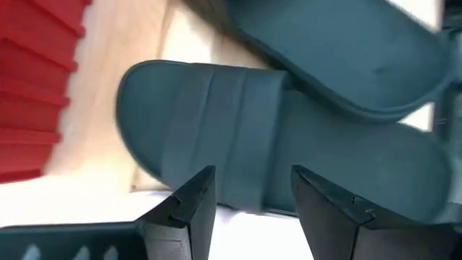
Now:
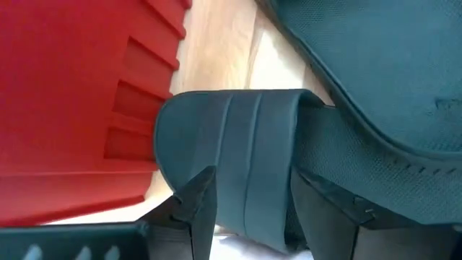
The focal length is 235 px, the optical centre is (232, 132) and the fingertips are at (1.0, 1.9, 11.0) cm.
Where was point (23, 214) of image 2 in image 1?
out of view
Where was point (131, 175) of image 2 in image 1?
[21, 146]
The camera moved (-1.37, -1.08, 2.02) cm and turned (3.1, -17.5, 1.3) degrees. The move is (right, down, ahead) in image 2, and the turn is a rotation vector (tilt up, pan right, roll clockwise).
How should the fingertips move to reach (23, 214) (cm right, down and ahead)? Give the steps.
In image 1: out of view, so can't triangulate
Depth ≈ 12.4 cm
Right of the camera ≈ -11.2 cm
Down from the camera ≈ 4.4 cm
From the fingertips = (right, down, depth) - fingertips = (-11.2, 4.4, 12.4) - (1.0, 1.9, 11.0) = (-12.2, 2.5, 1.4) cm
Is that point where the fingertips would close? no
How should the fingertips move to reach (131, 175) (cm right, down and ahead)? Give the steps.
In image 1: (21, 146)
Lens distortion: small
With the camera's turn undone = (21, 146) rotated by (-3.1, 17.5, -1.3) degrees = (125, 158)
Parallax in y = 158 - 175 = -17 px
Pixels from centre = 158 - 132 = 26 px
Depth = (focal length × move down - pixels from centre × move ahead) / parallax = (235 × (-1.08) - 26 × 2.02) / (-17) = (-253.8 - 52.52) / (-17) = -306.32 / (-17) = 18.0 cm
Right of the camera ≈ -7.9 cm
Down from the camera ≈ 3.3 cm
From the fingertips = (right, down, depth) - fingertips = (-7.9, 3.3, 18.0) - (1.0, 1.9, 11.0) = (-8.9, 1.4, 7.0) cm
Is that point where the fingertips would close? no
